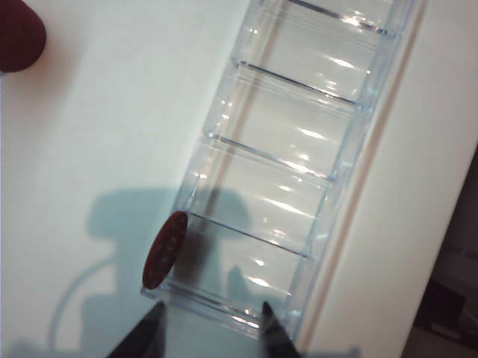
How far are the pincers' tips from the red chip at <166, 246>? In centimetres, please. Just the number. 6.8
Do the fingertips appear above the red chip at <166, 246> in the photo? no
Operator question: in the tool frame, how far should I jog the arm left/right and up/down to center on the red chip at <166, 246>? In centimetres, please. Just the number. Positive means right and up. [-2.8, -2.4]
